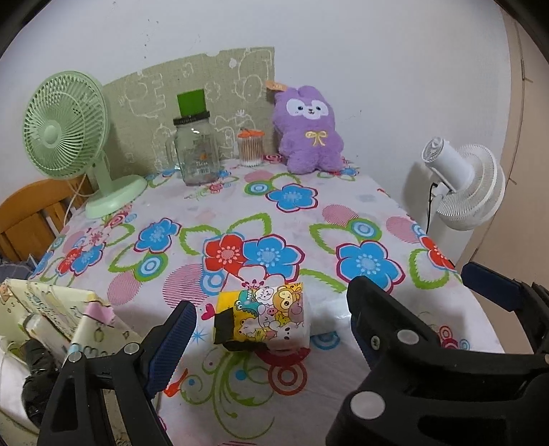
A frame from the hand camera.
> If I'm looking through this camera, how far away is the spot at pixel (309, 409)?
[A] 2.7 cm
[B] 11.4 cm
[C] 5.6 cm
B
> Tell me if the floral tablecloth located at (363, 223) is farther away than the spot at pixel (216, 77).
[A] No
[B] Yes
A
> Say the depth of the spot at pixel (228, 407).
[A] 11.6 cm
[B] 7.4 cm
A
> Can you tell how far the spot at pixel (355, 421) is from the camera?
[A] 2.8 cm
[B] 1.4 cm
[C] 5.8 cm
A
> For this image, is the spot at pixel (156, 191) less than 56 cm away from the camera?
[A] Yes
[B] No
A
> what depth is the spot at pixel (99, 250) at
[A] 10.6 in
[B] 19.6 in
A
